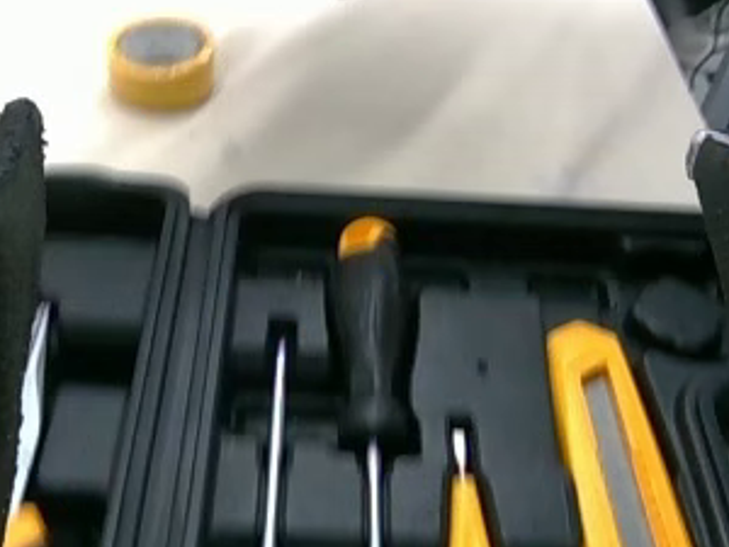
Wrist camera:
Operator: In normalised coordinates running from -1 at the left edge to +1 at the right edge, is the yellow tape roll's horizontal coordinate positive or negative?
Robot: negative
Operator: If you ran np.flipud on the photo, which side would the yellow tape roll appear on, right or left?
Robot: left
